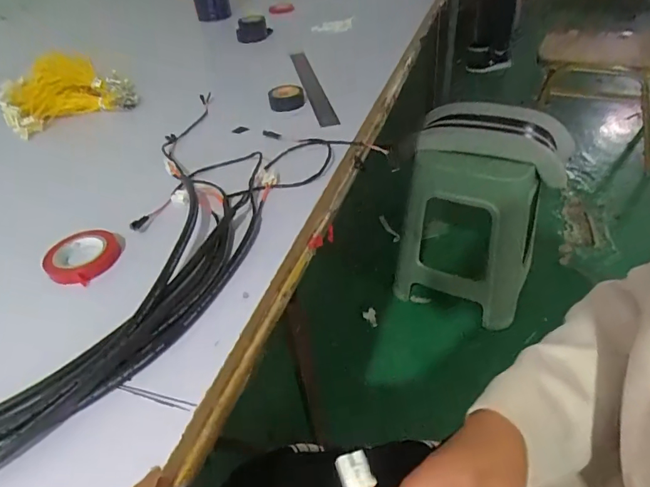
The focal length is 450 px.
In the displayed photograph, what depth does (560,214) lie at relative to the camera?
5.449 feet

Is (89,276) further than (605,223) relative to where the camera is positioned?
No

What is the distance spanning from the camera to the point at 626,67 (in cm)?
191.1

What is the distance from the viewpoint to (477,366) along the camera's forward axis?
1.34m

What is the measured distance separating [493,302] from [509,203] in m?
0.32

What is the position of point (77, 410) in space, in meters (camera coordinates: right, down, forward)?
(-0.150, 0.102, 0.270)

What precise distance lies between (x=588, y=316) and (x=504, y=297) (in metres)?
0.94

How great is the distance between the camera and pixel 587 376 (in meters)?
0.32

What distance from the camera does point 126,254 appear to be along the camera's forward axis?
40.9 cm

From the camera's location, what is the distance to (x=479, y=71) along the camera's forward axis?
7.587 ft

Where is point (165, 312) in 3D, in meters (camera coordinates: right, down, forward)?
(-0.115, 0.049, 0.319)

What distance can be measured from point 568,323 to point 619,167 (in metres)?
1.67

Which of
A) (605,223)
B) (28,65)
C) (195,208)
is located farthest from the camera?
(605,223)

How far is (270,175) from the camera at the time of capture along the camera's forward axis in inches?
18.03

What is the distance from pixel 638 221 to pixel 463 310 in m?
0.71

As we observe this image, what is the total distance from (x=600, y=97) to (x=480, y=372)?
1485 millimetres

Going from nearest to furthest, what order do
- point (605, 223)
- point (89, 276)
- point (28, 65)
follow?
point (89, 276) → point (28, 65) → point (605, 223)

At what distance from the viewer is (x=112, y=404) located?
276 millimetres

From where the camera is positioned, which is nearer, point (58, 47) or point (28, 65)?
point (58, 47)

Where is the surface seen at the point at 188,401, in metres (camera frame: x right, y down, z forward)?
(-0.084, 0.097, 0.274)

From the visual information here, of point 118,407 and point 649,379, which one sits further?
point 118,407

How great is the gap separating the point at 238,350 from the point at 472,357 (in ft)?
3.89

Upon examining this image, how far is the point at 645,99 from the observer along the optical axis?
1.66m
